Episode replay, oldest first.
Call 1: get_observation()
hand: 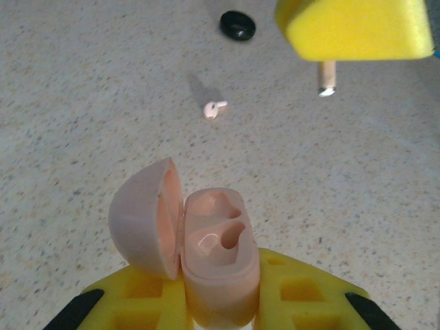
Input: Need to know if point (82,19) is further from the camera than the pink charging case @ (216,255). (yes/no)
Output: yes
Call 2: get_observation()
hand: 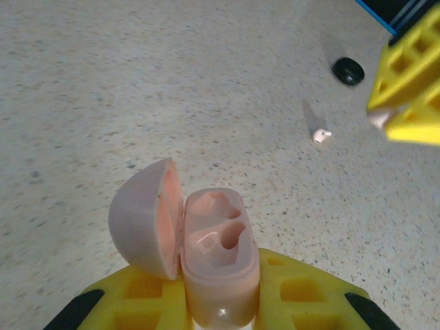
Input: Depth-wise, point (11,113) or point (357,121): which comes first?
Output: point (11,113)
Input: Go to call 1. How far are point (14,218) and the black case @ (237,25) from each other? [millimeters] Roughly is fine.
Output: 310 millimeters
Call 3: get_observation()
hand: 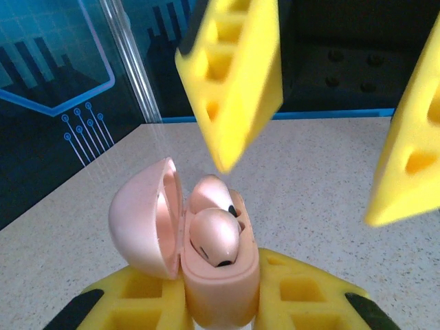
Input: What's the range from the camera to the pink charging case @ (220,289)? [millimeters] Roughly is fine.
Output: 59 millimeters
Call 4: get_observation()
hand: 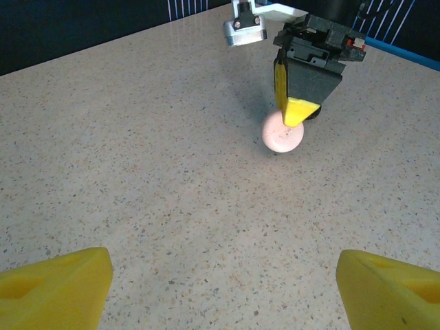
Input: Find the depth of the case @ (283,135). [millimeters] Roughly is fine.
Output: 300 millimeters
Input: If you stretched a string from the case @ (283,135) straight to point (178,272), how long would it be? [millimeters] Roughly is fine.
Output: 179 millimeters
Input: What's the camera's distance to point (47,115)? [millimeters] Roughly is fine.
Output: 370 millimeters
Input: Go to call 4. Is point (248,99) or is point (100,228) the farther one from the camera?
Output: point (248,99)
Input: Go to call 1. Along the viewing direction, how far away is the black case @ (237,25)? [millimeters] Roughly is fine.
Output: 337 millimeters
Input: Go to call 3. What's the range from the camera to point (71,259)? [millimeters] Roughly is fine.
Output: 403 millimeters
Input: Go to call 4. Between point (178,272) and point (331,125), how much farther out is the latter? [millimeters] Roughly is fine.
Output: 139 millimeters
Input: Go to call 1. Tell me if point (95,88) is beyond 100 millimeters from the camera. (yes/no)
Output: yes
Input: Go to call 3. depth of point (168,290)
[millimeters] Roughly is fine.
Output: 60 millimeters
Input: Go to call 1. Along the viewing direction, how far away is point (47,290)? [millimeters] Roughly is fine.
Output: 151 millimeters
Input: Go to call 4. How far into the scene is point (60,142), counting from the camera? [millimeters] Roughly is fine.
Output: 335 millimeters
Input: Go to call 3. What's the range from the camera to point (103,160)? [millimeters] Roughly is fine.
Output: 682 millimeters
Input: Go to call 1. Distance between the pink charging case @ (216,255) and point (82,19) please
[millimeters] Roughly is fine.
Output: 335 millimeters
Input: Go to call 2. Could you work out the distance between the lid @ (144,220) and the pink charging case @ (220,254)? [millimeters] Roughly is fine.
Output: 25 millimeters
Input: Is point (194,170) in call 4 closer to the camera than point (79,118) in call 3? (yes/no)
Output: yes
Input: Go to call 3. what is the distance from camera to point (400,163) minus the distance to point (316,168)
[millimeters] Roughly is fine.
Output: -400 millimeters
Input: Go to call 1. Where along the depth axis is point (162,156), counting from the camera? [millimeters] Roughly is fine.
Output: 220 millimeters
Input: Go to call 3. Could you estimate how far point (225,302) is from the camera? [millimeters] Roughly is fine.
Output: 60 millimeters
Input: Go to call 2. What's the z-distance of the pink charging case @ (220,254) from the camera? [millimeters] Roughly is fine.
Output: 74 millimeters
